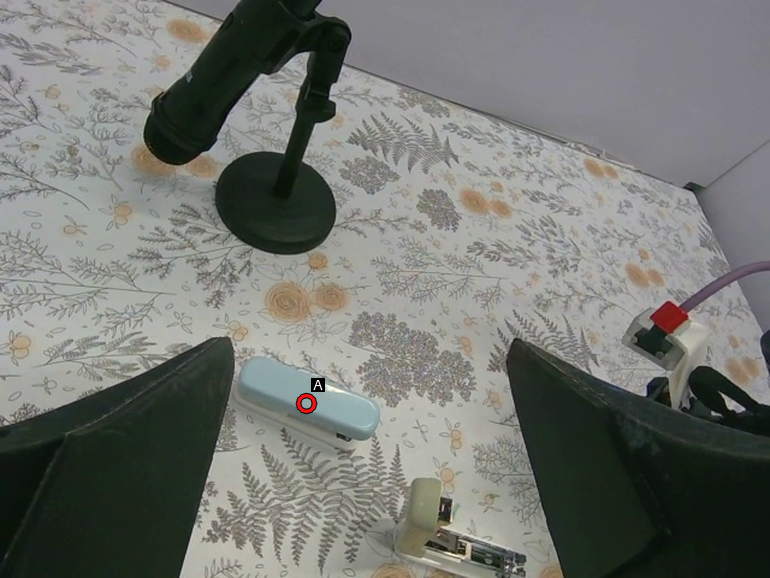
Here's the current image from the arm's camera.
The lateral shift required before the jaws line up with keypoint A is 4.6 cm to the left.
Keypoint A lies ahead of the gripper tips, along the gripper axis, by 6.8 cm.
